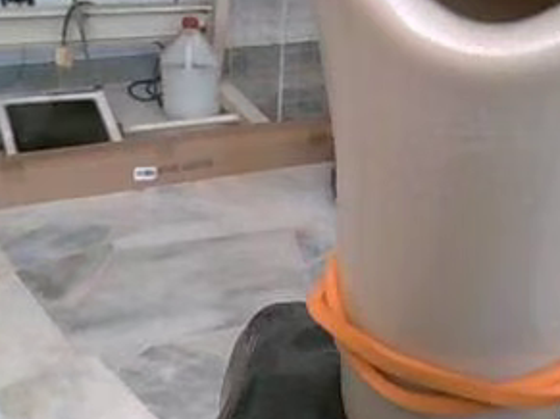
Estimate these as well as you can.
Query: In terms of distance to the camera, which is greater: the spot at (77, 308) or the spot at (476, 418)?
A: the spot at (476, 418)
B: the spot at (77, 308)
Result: B
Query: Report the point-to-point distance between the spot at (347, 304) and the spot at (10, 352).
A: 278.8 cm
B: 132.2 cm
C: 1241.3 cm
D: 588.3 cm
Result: B
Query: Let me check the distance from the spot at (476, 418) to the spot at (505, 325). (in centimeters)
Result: 0.9 cm.
